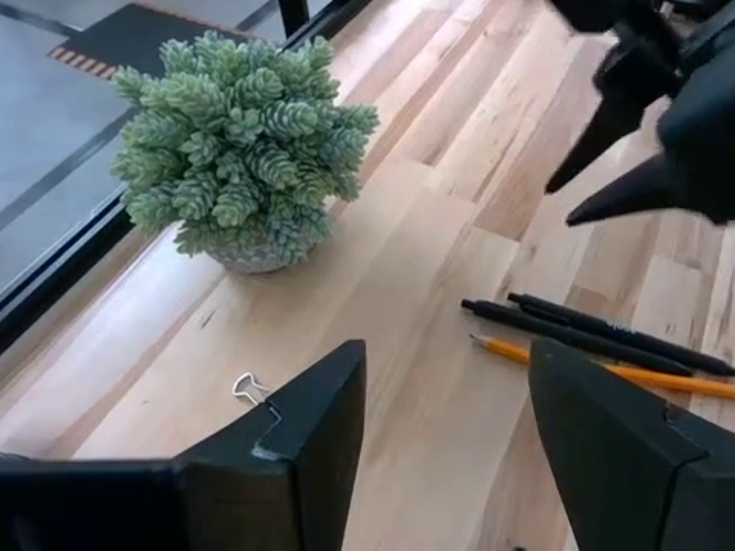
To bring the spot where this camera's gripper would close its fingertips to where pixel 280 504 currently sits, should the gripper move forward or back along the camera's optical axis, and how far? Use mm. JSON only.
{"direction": "back", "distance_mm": 50}

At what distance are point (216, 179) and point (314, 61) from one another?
9.1cm

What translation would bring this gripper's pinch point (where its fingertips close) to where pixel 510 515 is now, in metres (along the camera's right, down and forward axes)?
(0.055, 0.106, 0.144)

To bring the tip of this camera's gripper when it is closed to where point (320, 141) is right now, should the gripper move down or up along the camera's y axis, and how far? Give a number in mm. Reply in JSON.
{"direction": "up", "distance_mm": 97}

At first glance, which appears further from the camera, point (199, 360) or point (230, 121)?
point (199, 360)

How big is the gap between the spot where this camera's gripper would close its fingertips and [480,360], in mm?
206

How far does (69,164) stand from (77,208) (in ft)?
0.79

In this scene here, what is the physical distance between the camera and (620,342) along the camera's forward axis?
0.979 ft

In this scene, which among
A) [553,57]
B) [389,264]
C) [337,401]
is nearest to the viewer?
[337,401]

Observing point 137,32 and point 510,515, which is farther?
point 137,32

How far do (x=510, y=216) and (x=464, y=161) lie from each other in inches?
2.73

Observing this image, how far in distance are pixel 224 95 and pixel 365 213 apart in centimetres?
14.5

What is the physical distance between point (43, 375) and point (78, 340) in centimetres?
2.8

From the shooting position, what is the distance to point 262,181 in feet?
0.91

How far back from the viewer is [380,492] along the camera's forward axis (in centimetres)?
26.7

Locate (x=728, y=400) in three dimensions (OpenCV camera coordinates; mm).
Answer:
(212, 74, 272)

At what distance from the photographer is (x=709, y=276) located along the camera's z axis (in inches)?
12.62

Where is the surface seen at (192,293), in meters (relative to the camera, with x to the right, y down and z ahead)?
(-0.122, 0.012, 0.358)

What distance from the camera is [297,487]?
6.3 centimetres

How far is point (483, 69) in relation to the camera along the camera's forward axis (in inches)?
18.86

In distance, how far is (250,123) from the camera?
0.867 ft

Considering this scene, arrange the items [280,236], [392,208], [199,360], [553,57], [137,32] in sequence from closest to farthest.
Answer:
[280,236] → [199,360] → [392,208] → [553,57] → [137,32]

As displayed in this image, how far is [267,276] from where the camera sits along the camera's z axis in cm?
36.0

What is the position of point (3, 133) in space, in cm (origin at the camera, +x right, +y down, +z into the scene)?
(-134.8, -52.7, 196.2)

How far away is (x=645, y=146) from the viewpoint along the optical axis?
40.0cm

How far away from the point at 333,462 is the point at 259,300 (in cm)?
27.8

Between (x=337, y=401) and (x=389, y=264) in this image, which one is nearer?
(x=337, y=401)
